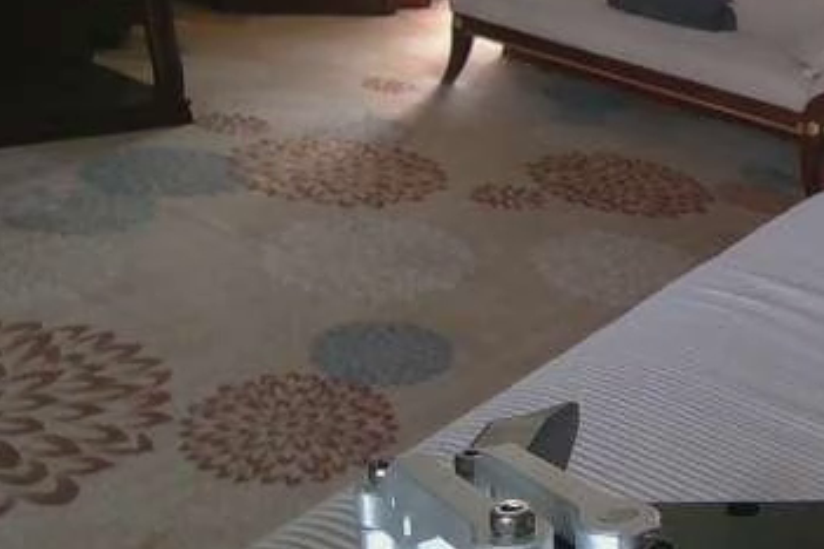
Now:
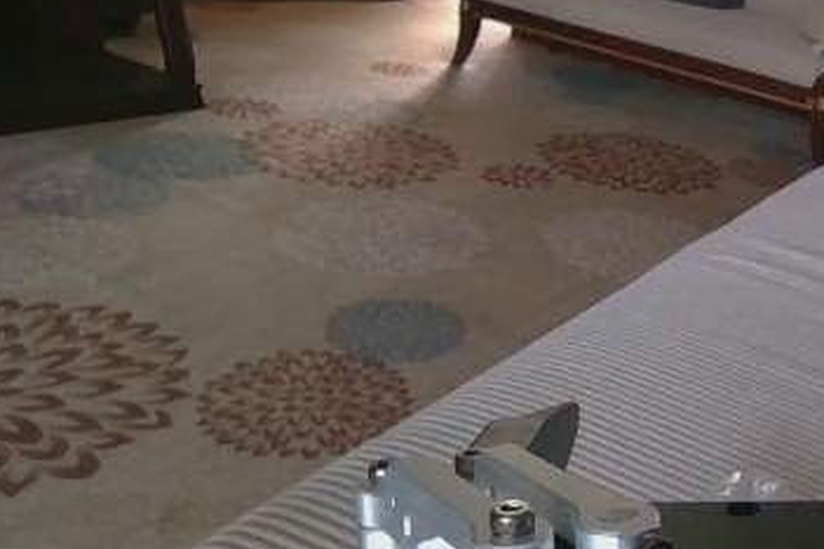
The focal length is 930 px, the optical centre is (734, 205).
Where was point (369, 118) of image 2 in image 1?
[358, 136]
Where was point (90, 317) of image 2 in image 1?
[72, 338]
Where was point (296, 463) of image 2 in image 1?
[279, 490]
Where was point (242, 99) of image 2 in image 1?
[231, 115]
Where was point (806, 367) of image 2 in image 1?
[796, 405]
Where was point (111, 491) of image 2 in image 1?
[90, 518]
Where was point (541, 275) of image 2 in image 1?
[529, 298]
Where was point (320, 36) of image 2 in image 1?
[311, 51]
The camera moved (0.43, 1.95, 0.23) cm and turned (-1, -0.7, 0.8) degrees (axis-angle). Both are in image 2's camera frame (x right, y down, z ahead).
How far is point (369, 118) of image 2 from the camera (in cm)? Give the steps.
Match in image 1: (358, 136)
Lens distortion: small
With the camera's turn undone = (358, 136) rotated by (1, 0.7, -0.8) degrees = (370, 125)
Disparity in y = 125 − 118 = 7 px, too small to triangulate
Depth ≈ 264.4 cm
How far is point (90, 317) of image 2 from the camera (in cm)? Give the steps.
Match in image 1: (72, 338)
Lens distortion: small
With the camera's turn undone = (72, 338) rotated by (1, 0.7, -0.8) degrees = (92, 329)
Disparity in y = 329 − 317 = 12 px
Pixels from centre = 329 − 205 = 124 px
Depth = (focal length × move down − pixels from centre × move ahead) / disparity = (930 × 1.95 − 124 × 0.23) / 12 = (1813.5 − 28.52) / 12 = 1784.98 / 12 = 148.7 cm
